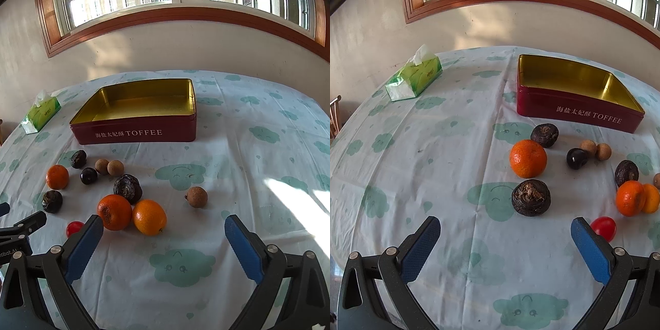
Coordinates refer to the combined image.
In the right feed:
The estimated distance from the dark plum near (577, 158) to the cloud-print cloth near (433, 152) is 0.183 metres.
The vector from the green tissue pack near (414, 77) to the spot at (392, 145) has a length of 0.166 metres.
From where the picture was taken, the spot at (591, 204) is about 0.147 metres away.
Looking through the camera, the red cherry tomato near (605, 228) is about 0.108 metres away.
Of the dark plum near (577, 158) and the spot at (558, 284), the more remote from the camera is the dark plum near (577, 158).
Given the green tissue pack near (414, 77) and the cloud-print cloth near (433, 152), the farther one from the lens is the green tissue pack.
